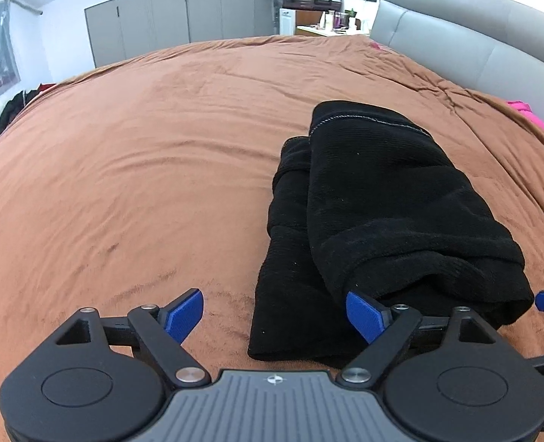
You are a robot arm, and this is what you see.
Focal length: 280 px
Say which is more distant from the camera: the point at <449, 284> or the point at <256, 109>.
the point at <256, 109>
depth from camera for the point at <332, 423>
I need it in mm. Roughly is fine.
47 mm
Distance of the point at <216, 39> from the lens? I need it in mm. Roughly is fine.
2733 mm
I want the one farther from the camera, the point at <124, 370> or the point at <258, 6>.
the point at <258, 6>
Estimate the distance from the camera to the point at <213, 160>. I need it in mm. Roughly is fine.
405 mm
